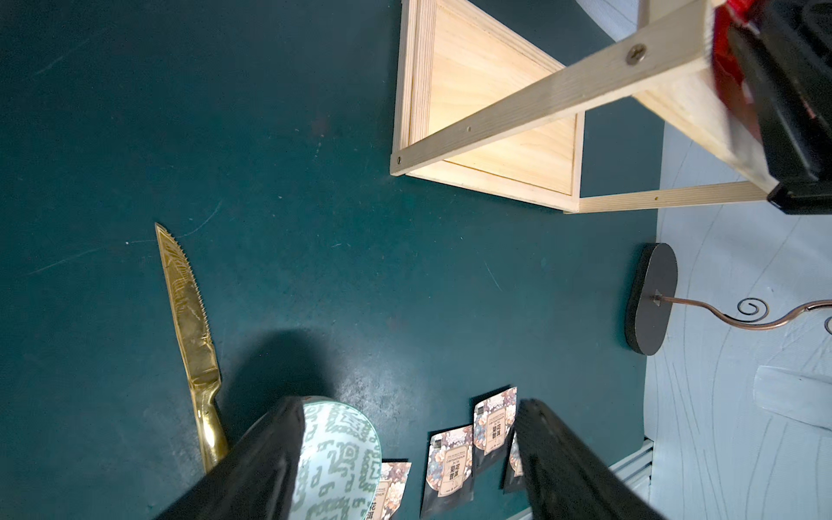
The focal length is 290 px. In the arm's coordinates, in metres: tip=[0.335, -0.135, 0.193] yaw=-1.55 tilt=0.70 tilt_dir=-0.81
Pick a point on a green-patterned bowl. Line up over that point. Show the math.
Green-patterned bowl: pixel (339, 470)
Spot straight below the gripper: (299, 311)
Offset right in the picture ≈ 0.028 m
Offset up in the picture ≈ -0.129 m
Picture right, in the arm's axes = (cos(yaw), sin(yaw)) = (cos(-1.55), sin(-1.55)) = (0.021, -1.000)
Picture up, in the arm's axes = (-sin(yaw), cos(yaw)) = (1.000, 0.021)
Move = offset right · picture right + offset up · picture up = 0.028 · (0.021, -1.000) + (-0.129) · (1.000, 0.021) = (-0.128, -0.031) m
Goal = tip + move = (0.335, -0.135) + (-0.128, -0.031) = (0.207, -0.166) m
Length of the move = √((-0.128)² + (-0.031)²) = 0.132 m
Already lined up (within 0.02 m)? 0.132 ≥ 0.02, so no
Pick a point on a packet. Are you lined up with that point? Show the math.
Packet: pixel (449, 479)
Spot straight below the gripper: (299, 311)
Offset right in the picture ≈ 0.163 m
Offset up in the picture ≈ -0.202 m
Picture right, in the arm's axes = (cos(yaw), sin(yaw)) = (cos(-1.55), sin(-1.55)) = (0.021, -1.000)
Picture up, in the arm's axes = (-sin(yaw), cos(yaw)) = (1.000, 0.021)
Move = offset right · picture right + offset up · picture up = 0.163 · (0.021, -1.000) + (-0.202) · (1.000, 0.021) = (-0.199, -0.167) m
Goal = tip + move = (0.335, -0.135) + (-0.199, -0.167) = (0.136, -0.302) m
Length of the move = √((-0.199)² + (-0.167)²) = 0.260 m
Lined up (within 0.02 m)? 0.260 ≥ 0.02, so no
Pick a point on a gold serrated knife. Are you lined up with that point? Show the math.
Gold serrated knife: pixel (183, 291)
Spot straight below the gripper: (299, 311)
Offset right in the picture ≈ -0.079 m
Offset up in the picture ≈ 0.022 m
Picture right, in the arm's axes = (cos(yaw), sin(yaw)) = (cos(-1.55), sin(-1.55)) = (0.021, -1.000)
Picture up, in the arm's axes = (-sin(yaw), cos(yaw)) = (1.000, 0.021)
Move = offset right · picture right + offset up · picture up = -0.079 · (0.021, -1.000) + 0.022 · (1.000, 0.021) = (0.020, 0.079) m
Goal = tip + move = (0.335, -0.135) + (0.020, 0.079) = (0.355, -0.056) m
Length of the move = √(0.020² + 0.079²) = 0.081 m
Lined up (within 0.02 m)? 0.081 ≥ 0.02, so no
